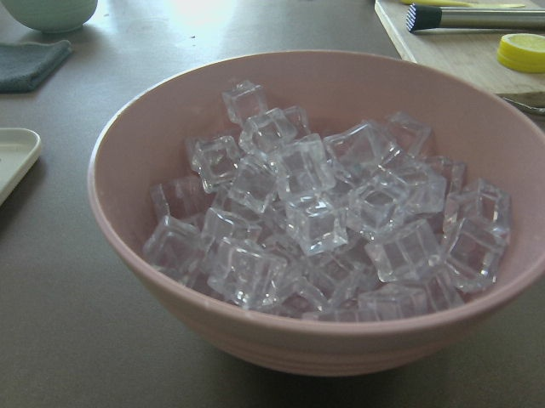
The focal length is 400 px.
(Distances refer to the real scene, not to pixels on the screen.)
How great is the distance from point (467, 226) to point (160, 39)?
0.50 metres

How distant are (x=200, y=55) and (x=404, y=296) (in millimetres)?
434

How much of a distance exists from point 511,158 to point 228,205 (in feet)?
0.46

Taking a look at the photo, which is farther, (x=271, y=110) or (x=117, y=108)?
(x=117, y=108)

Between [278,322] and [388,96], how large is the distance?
0.596 ft

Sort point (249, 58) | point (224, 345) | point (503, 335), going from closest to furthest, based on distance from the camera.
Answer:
1. point (224, 345)
2. point (503, 335)
3. point (249, 58)

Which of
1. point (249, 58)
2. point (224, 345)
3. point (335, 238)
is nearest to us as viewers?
point (224, 345)

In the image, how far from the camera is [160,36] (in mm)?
557

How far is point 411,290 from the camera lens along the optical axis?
0.17 m

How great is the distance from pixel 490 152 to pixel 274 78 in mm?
129

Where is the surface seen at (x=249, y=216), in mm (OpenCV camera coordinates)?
(-12, 5, 200)

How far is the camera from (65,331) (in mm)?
214

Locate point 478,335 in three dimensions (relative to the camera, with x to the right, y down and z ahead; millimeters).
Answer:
(109, 68, 209)

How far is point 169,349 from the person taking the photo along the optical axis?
205mm

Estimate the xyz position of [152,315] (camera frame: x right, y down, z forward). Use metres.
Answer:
(-0.067, 0.061, 0.221)

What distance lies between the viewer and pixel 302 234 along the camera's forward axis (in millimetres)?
186

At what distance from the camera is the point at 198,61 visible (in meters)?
0.49

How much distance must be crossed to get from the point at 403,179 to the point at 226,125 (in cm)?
11.1

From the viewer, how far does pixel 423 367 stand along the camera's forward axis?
7.73 inches

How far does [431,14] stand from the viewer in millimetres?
489

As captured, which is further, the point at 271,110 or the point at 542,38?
the point at 542,38

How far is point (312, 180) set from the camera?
19.5cm

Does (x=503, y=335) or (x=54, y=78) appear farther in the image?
(x=54, y=78)
